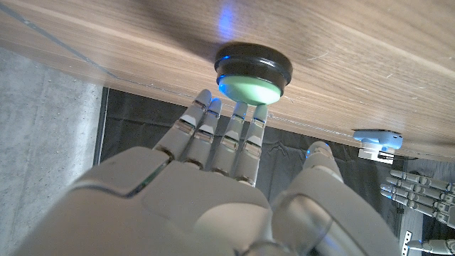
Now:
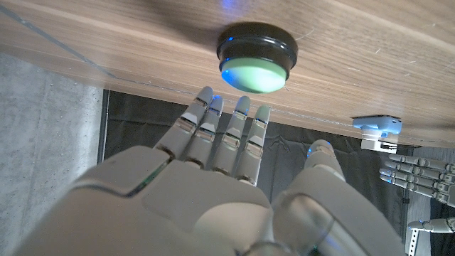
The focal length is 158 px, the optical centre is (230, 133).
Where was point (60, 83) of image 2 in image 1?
[59, 79]
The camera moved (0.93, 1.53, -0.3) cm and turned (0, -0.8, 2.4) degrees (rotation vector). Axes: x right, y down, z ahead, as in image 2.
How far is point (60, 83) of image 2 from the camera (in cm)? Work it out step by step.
Match in image 1: (59, 79)
Lens distortion: small
With the camera's turn undone = (59, 79) rotated by (0, 0.8, -2.4) degrees = (62, 87)
Disparity in y = 87 - 83 = 4 px, too small to triangulate
Depth by eye ~ 53.1 cm
